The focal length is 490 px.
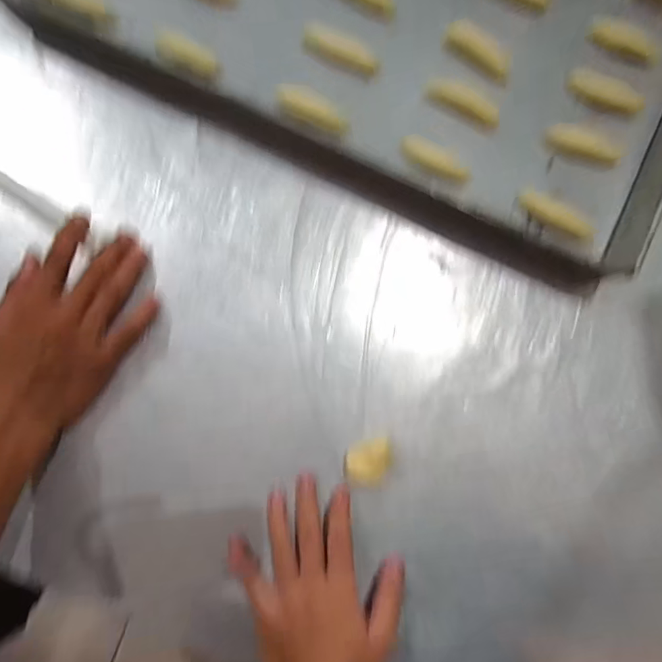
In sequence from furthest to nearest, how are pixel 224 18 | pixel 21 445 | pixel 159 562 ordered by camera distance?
1. pixel 224 18
2. pixel 159 562
3. pixel 21 445

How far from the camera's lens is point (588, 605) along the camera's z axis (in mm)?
411

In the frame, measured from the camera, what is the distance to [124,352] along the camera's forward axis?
40.6 cm

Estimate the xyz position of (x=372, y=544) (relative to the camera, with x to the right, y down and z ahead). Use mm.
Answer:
(35, 177, 404)

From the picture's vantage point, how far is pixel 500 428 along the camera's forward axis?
427 mm

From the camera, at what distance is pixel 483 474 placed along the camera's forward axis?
42.1 cm

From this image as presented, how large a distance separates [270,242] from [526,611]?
380mm

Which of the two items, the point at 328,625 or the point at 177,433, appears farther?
the point at 177,433

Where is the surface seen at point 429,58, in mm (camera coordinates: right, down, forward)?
(92, -256, 459)

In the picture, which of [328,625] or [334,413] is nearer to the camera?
[328,625]

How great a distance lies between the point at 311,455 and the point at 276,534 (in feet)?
0.22

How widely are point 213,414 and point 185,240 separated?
0.504ft

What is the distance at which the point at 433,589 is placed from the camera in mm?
406

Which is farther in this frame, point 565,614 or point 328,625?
point 565,614

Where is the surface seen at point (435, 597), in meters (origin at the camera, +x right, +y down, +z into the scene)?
(0.086, 0.221, 0.404)

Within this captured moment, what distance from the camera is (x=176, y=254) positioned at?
427 millimetres

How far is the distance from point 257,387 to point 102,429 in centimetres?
13.2

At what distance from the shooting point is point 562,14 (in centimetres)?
46.9

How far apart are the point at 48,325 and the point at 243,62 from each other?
0.28 meters

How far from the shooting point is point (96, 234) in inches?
16.23

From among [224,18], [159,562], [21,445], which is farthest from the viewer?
[224,18]

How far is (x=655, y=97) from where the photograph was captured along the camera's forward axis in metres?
0.46

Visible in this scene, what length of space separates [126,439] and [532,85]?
48.9 centimetres
